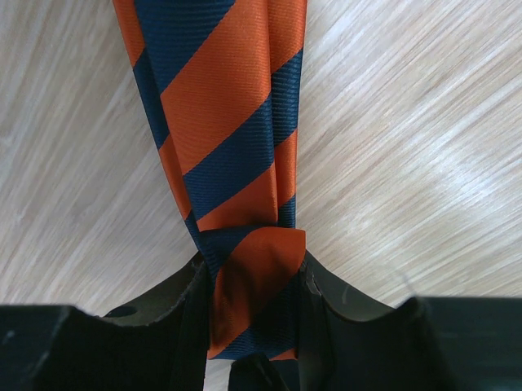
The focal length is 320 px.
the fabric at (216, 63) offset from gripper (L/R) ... Left 0.9cm.
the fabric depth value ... 8.5cm.
